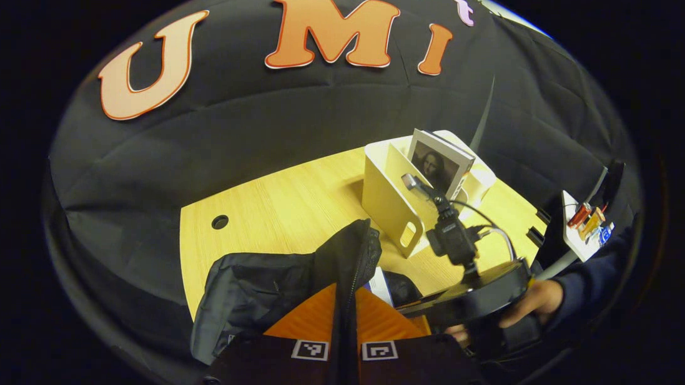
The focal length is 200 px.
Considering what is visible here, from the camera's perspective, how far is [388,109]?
70.4 cm

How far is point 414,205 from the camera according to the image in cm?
50.7

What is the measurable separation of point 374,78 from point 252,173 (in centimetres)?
54.5

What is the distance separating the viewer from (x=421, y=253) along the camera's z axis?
455mm

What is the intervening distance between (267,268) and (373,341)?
32.3cm

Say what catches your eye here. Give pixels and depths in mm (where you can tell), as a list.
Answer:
- schoolbag (266,285): 303 mm
- blue book (380,283)
- portrait book (438,163): 440 mm
- bookshelf (392,198): 423 mm
- table (291,204): 577 mm

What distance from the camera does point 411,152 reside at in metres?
0.516

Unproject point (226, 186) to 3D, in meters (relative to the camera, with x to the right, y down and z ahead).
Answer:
(-0.391, -0.029, 0.599)

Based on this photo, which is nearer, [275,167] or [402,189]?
[402,189]

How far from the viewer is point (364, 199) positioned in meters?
0.554

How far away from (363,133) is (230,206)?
563 mm

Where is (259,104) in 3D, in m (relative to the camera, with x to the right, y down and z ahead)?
(-0.218, -0.273, 0.455)

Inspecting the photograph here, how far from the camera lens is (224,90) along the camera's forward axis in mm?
368

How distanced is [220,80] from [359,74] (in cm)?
40.1

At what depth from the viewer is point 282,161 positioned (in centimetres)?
65.8

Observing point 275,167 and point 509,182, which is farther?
point 509,182

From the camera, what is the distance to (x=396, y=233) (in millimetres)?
457

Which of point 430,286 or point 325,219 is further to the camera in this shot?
point 325,219
